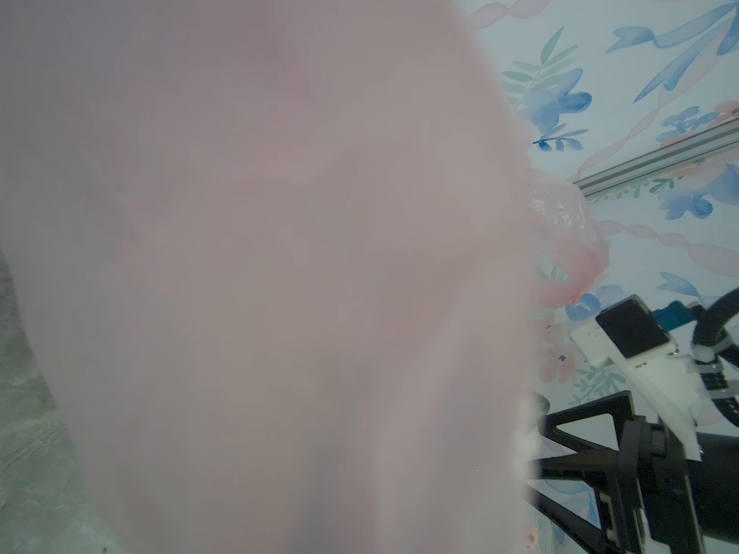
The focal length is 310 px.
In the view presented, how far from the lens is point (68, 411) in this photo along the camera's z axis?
0.491 ft

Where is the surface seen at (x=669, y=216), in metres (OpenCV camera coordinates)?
(0.577, -0.109, 0.651)

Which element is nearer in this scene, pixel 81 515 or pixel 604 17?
pixel 81 515

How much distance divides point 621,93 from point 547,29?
19.6 cm

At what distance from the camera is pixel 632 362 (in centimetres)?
21.9

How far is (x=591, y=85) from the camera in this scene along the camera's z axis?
1.733 feet

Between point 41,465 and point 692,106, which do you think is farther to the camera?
point 692,106

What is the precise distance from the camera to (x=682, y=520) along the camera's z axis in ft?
0.591

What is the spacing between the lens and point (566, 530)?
0.205m

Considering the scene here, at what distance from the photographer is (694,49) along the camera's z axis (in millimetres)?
488

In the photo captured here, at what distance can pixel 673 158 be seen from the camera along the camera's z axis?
25.53 inches

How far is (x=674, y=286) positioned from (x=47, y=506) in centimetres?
87.2

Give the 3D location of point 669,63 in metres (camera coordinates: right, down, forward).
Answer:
(0.440, -0.294, 0.505)

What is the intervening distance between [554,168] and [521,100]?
213 mm

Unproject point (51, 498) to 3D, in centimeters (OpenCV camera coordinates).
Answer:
(-15.9, 10.3, 13.9)

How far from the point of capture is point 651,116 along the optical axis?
1.929ft

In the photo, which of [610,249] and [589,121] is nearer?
[589,121]

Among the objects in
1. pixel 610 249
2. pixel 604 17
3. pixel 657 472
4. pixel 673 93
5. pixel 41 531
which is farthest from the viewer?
pixel 610 249

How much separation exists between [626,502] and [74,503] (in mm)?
299

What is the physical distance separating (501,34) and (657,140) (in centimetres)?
41.3

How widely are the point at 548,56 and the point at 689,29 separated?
0.563 feet

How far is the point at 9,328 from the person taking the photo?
0.464 feet

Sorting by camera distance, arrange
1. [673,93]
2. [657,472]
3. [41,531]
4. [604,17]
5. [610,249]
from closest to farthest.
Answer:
1. [41,531]
2. [657,472]
3. [604,17]
4. [673,93]
5. [610,249]
